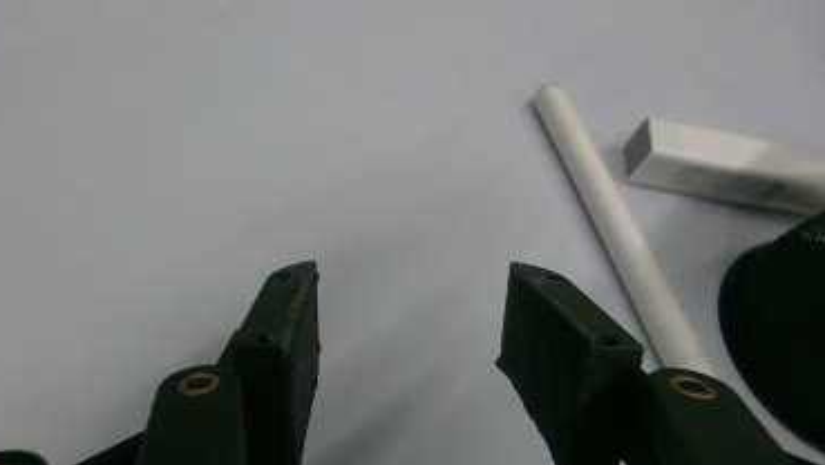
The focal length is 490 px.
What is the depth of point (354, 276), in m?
0.167
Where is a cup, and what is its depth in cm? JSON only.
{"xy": [790, 336], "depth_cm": 15.5}
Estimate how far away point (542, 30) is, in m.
0.235
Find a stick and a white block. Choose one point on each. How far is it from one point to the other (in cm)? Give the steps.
Stick: pixel (613, 211), depth ≈ 17.6 cm
White block: pixel (723, 168), depth ≈ 18.0 cm
Difference across the image ≈ 4.6 cm
Depth difference = 18.0 − 17.6 = 0.4 cm
Straight-line distance = √(difference across the image² + depth difference²) = √(4.6² + 0.4²) = 4.6 cm
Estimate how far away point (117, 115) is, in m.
0.188
